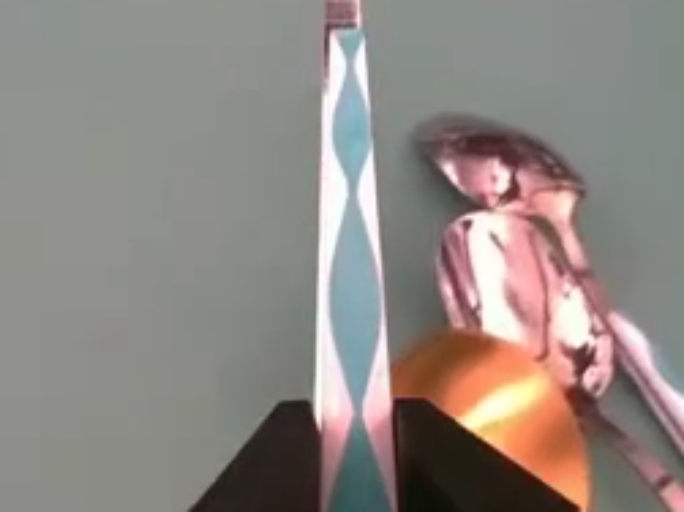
Operator: Quick one: depth of the surface at (674, 118)? Reply in plain English.
Robot: It's roughly 28.1 cm from the lens.
Operator: Find the depth of the silver spoon @ (336, 85). Reply in plain English.
Robot: Approximately 12.4 cm.
Operator: Range to the surface at (598, 153)? Reply in plain English.
Robot: Somewhere near 26.1 cm.
